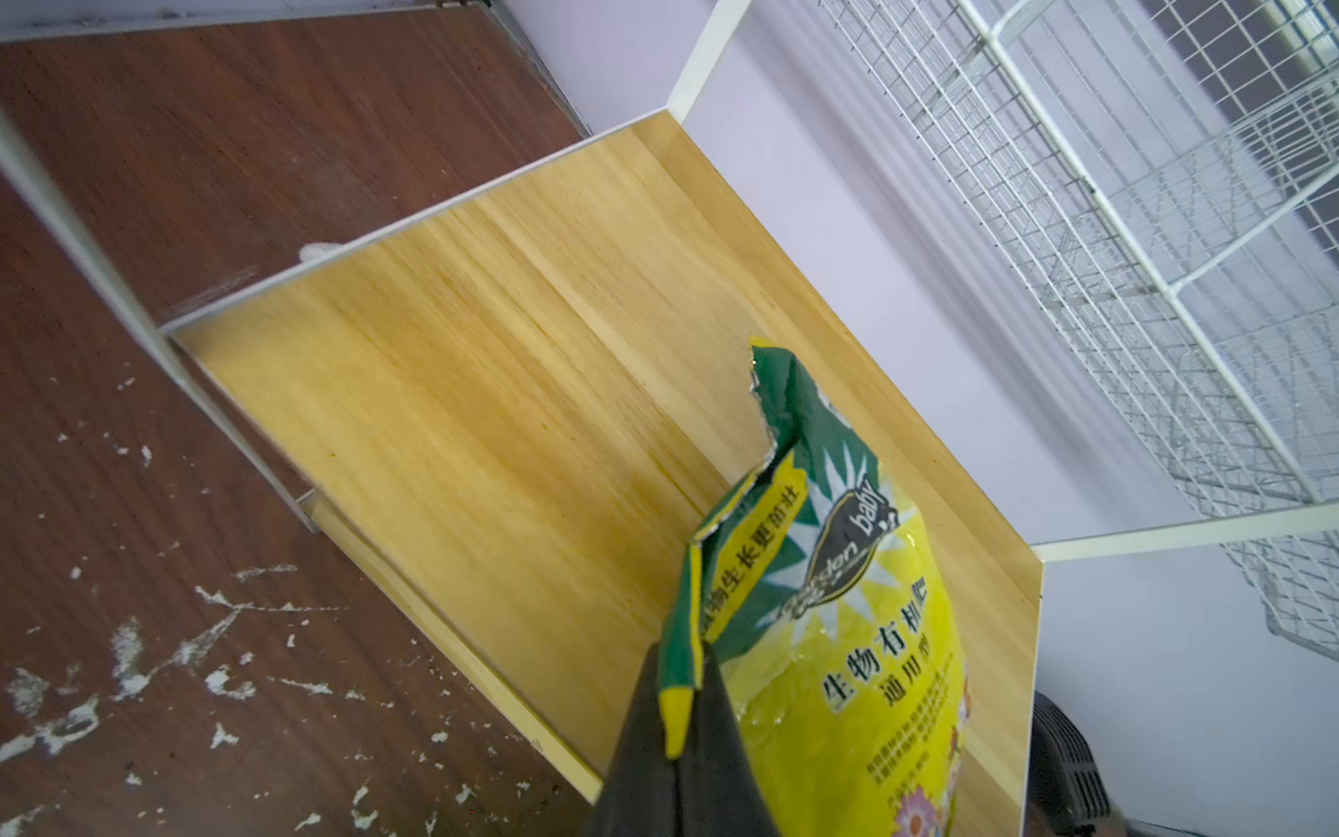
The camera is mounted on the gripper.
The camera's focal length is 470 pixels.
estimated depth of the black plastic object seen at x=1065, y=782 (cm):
45.7
